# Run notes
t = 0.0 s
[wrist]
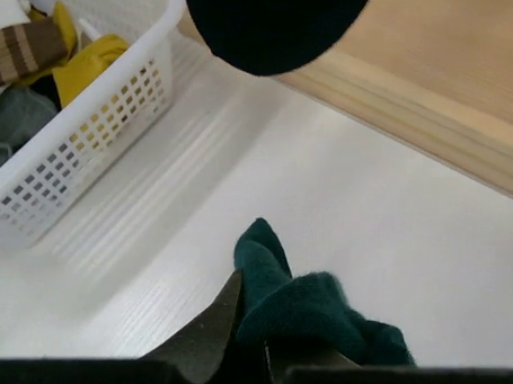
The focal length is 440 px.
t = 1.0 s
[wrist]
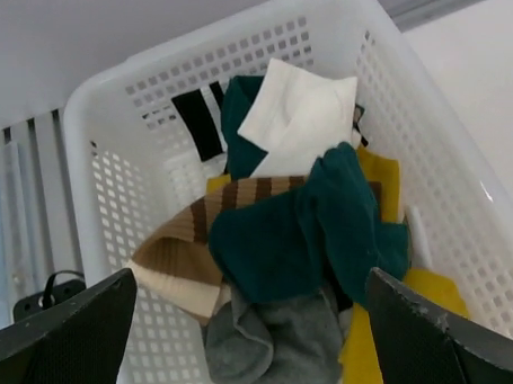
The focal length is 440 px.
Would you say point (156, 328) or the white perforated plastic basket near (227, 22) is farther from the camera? the white perforated plastic basket near (227, 22)
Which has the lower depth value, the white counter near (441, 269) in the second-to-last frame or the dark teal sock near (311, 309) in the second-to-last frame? the dark teal sock
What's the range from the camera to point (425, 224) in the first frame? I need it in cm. around 32.0 cm
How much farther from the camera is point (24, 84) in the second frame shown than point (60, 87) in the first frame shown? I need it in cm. 7.2 cm
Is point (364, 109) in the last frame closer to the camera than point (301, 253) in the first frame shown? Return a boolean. false
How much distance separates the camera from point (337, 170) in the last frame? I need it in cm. around 29.2 cm
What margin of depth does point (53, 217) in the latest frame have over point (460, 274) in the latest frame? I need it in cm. around 13.7 cm
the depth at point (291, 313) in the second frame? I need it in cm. around 33.6 cm
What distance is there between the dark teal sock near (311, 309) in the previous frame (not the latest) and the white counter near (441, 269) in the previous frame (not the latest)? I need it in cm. around 24.3 cm
